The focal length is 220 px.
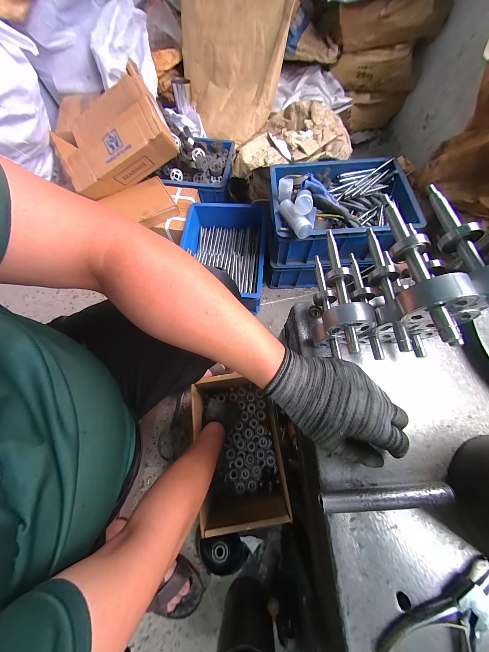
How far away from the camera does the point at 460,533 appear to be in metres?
0.24

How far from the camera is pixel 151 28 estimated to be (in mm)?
1052

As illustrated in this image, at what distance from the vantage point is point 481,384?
0.29m

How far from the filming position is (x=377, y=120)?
111.0 centimetres

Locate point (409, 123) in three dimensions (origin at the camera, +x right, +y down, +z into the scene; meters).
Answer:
(0.778, -0.954, 1.025)

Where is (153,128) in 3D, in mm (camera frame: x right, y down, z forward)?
(-279, -606, 667)

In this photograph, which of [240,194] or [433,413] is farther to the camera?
[240,194]

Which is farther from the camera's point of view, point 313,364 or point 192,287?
point 313,364

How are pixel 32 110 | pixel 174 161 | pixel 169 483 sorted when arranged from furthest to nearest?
pixel 174 161
pixel 32 110
pixel 169 483

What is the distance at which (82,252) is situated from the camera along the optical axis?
0.20 m

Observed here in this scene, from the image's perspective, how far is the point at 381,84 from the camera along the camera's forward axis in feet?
3.25

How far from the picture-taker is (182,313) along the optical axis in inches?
8.96

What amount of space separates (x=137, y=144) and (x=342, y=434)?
3.140 feet

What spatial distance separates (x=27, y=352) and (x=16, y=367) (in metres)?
0.01

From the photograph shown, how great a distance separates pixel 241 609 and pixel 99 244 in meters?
0.78

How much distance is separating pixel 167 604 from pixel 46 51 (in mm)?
2097

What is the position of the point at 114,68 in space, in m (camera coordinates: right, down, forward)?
(-0.570, -1.124, 0.952)

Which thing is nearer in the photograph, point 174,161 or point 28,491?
point 28,491

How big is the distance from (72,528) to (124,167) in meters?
0.95

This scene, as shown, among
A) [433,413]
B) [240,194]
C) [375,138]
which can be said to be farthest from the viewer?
[375,138]

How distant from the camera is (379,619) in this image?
214mm

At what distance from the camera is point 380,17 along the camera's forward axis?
0.87m

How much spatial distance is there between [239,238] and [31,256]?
0.83 metres
